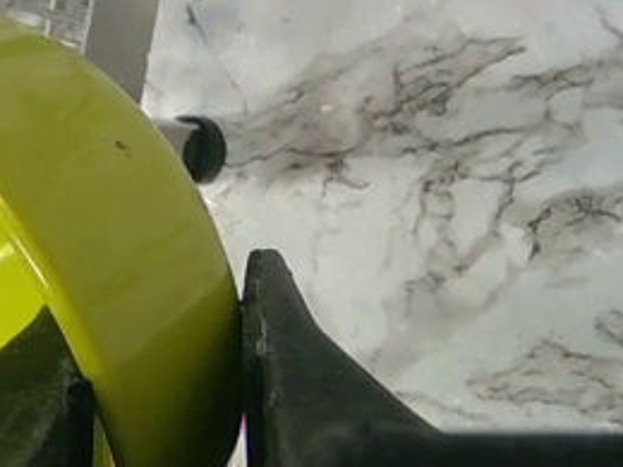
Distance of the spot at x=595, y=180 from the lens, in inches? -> Its depth is about 10.4 inches.
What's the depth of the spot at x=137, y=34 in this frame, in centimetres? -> 25.6 centimetres, roughly.
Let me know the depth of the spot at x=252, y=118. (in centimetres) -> 30.6 centimetres, roughly.
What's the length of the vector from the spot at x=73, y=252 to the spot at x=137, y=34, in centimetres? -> Straight line: 17.2 centimetres.
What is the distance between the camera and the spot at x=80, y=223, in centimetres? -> About 9.9 centimetres.
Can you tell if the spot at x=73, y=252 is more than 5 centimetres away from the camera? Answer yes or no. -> yes
